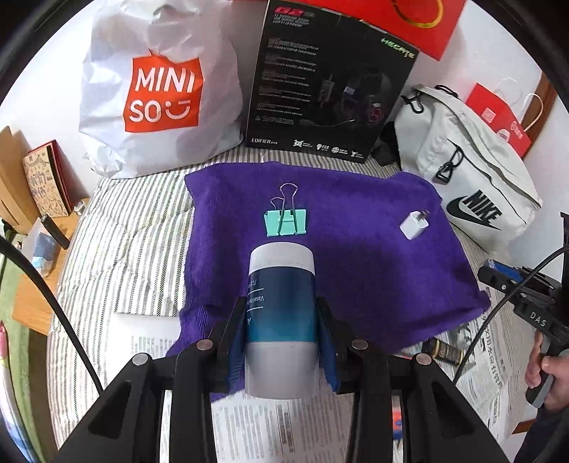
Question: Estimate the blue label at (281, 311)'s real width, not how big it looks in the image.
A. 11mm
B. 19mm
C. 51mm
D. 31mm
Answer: D

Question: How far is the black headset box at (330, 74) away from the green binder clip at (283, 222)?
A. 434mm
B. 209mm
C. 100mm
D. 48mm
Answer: B

